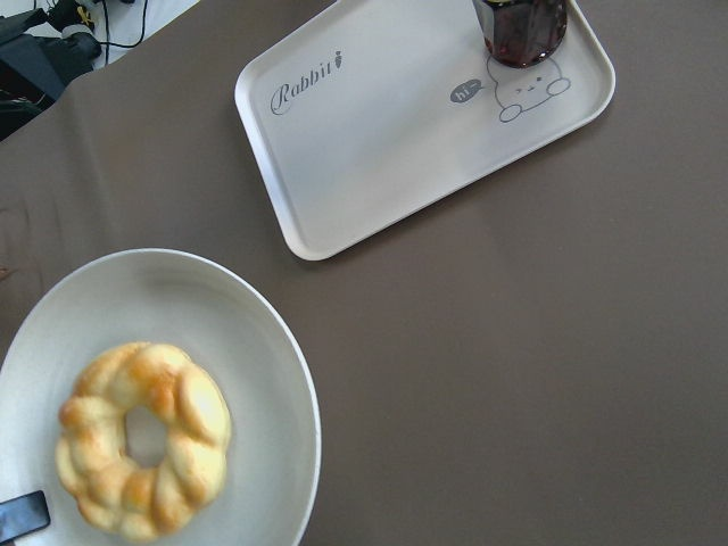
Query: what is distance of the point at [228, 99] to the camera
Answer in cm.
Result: ~54.8 centimetres
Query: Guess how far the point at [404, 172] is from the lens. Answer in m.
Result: ~0.465 metres
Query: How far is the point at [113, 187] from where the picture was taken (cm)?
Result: ~59.7 centimetres
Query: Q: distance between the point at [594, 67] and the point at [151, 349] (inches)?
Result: ~15.0 inches
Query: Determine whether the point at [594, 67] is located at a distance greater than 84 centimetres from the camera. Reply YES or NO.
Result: NO
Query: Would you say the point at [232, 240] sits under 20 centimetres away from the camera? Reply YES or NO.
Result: NO
